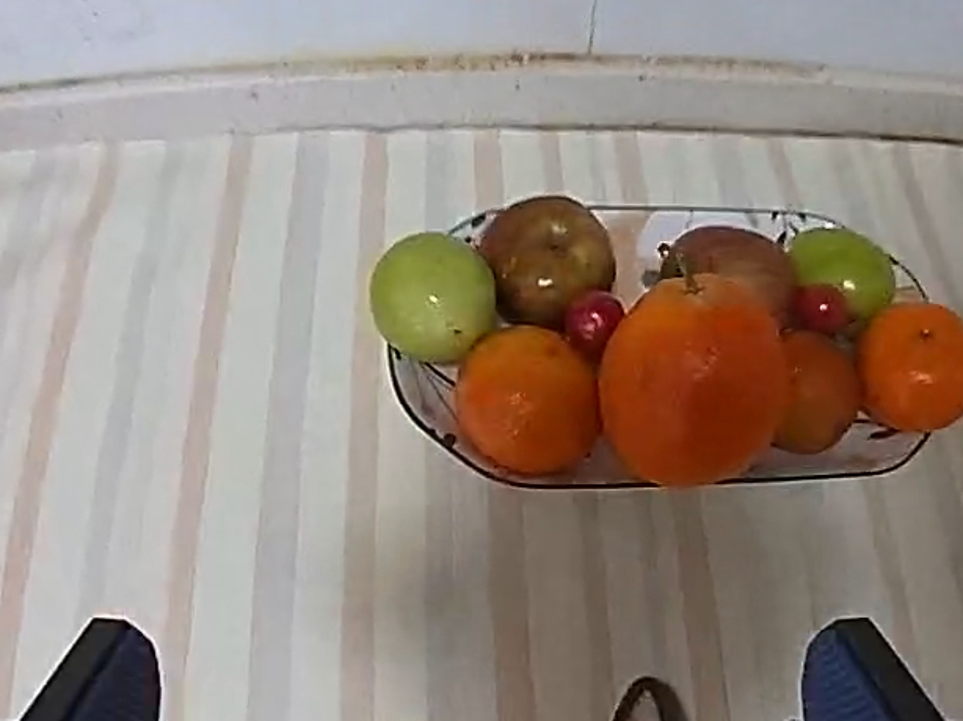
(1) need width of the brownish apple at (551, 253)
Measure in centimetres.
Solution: Approx. 5.6 cm.
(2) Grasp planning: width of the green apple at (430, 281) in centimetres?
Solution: Approx. 5.3 cm.
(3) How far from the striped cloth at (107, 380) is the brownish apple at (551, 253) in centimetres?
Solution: Approx. 22.8 cm.
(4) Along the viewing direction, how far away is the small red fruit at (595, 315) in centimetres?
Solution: Approx. 41.2 cm.
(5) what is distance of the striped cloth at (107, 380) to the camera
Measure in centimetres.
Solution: Approx. 45.9 cm.
